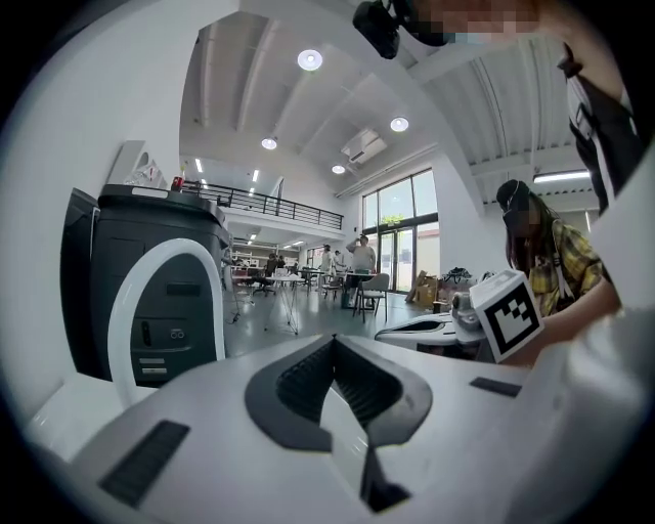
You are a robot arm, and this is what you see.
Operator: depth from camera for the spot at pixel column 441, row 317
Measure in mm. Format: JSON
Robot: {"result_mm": 182}
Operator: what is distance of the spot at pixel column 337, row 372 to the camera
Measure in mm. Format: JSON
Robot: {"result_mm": 94}
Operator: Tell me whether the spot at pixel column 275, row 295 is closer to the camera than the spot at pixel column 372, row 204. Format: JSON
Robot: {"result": true}
